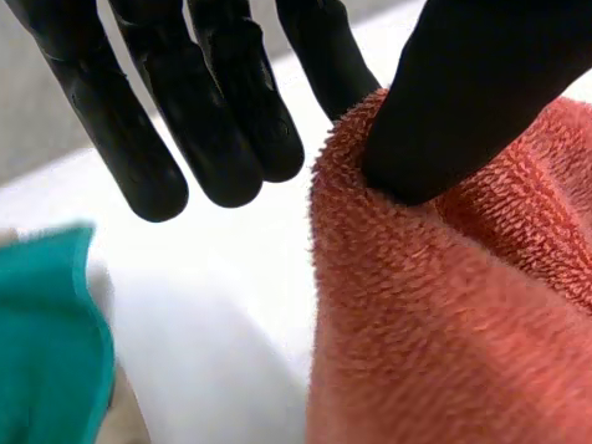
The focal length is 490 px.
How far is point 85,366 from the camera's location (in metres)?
0.299

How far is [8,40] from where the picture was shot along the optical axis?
2.099 ft

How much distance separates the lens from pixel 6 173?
2.390 ft

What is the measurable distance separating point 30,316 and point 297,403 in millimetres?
183

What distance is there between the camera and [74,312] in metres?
0.318

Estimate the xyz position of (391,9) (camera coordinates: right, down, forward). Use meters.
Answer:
(0.182, -0.408, 0.926)

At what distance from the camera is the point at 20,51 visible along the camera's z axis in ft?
2.148

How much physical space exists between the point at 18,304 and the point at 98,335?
0.058m

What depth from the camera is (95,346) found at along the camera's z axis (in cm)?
30.9

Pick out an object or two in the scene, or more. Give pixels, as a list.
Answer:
- towel (474, 332)

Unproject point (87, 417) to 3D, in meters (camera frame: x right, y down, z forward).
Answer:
(-0.119, 0.111, 0.277)

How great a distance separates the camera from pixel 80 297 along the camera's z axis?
0.317 metres

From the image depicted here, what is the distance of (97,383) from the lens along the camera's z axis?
0.961 ft
